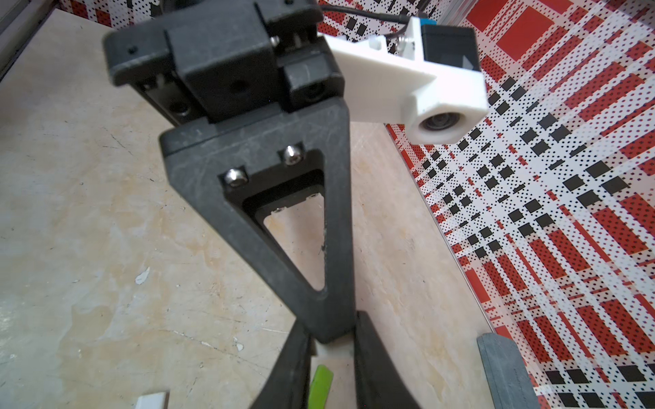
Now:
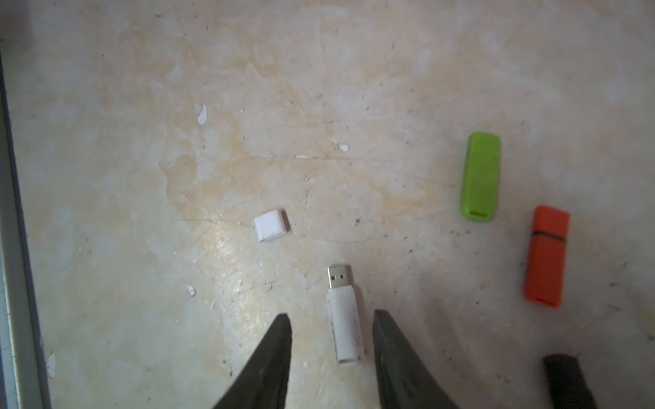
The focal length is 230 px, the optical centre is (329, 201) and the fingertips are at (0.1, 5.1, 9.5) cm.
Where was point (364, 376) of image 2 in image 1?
out of view
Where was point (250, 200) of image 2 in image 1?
[143, 373]
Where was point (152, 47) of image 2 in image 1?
[132, 200]
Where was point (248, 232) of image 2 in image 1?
[124, 407]
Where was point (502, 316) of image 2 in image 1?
out of view
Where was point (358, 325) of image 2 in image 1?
out of view
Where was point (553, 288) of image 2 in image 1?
out of view
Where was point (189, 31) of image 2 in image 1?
[169, 204]
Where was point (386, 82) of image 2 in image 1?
[284, 305]
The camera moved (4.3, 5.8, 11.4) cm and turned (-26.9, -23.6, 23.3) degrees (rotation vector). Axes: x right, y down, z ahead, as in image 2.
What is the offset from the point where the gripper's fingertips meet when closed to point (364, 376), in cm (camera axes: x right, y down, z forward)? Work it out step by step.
Same point in image 1: out of view, so can't triangulate
Depth ≈ 13.9 cm
Right of the camera ≈ 2.1 cm
Down from the camera ≈ 9.9 cm
From the fingertips = (right, down, depth) - fingertips = (2.1, 9.9, 13.9) - (0.1, 5.1, 9.5) = (2.0, 4.8, 4.4) cm
Between the fingers? no
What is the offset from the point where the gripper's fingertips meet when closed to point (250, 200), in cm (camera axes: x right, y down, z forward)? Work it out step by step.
Same point in image 1: (143, 373)
Lens distortion: small, but non-square pixels can throw off triangulation
Depth ≈ 16.8 cm
Right of the camera = (x - centre x) · depth / focal length = (250 - 329) · 16.8 / 230 = -5.8 cm
Down from the camera = (y - centre y) · depth / focal length = (200 - 201) · 16.8 / 230 = -0.1 cm
From the fingertips = (right, down, depth) - fingertips = (-5.8, -0.1, 16.8) - (0.1, 5.1, 9.5) = (-5.9, -5.2, 7.3) cm
Between the fingers? no
